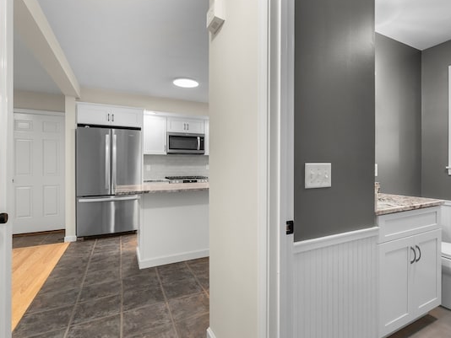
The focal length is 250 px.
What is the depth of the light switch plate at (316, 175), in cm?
121.3
